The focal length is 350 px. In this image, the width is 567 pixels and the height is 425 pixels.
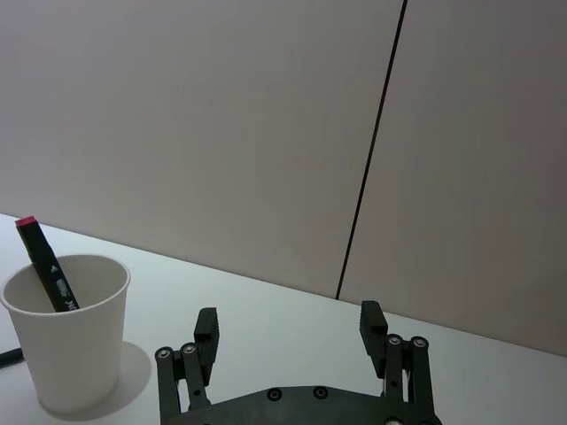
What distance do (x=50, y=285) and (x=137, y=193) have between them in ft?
0.844

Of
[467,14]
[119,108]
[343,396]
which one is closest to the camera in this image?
[343,396]

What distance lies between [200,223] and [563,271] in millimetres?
469

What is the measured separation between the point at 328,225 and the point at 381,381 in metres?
0.195

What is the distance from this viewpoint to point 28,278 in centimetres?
28.1

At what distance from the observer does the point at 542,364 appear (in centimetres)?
42.3

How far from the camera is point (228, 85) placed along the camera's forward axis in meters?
0.433

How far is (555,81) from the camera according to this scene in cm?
34.7

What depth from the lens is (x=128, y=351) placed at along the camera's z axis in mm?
357

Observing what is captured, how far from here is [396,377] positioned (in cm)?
12.2

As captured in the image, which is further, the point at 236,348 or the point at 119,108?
the point at 119,108

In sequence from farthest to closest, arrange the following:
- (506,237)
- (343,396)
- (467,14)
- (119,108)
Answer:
(119,108)
(506,237)
(467,14)
(343,396)

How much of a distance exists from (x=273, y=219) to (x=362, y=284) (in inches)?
6.07

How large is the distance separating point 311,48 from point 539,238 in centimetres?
34.6

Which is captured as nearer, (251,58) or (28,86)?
(251,58)

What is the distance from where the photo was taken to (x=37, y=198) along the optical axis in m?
0.571

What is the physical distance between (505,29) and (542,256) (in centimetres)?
25.9

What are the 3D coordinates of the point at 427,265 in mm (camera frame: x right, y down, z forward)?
(190, 68, 452)

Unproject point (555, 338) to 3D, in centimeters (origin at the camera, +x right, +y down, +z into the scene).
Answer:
(35.3, 16.2, 44.4)

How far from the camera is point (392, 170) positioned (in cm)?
42.1

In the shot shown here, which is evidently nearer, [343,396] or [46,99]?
[343,396]

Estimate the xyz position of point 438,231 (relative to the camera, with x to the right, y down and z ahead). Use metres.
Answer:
(0.195, 0.023, 0.433)

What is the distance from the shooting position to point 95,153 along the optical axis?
515mm
